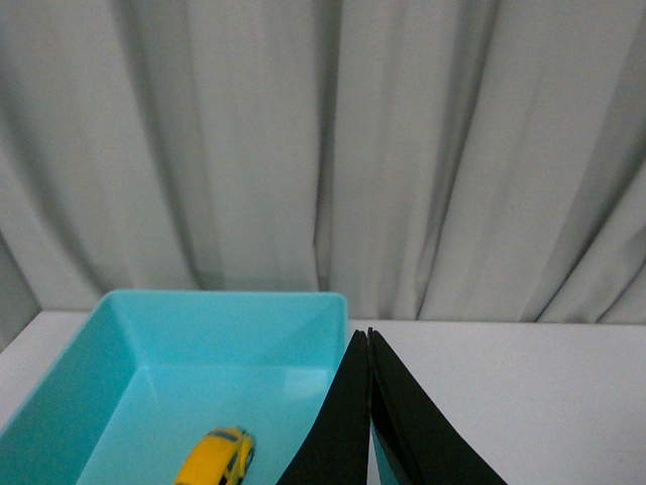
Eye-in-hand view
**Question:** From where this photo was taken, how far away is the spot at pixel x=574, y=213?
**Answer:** 16.9 in

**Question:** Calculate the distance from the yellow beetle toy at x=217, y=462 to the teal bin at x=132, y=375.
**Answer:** 7.1 in

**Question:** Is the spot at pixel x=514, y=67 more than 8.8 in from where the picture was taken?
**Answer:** yes

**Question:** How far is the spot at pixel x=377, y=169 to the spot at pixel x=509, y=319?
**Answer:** 11.2 in

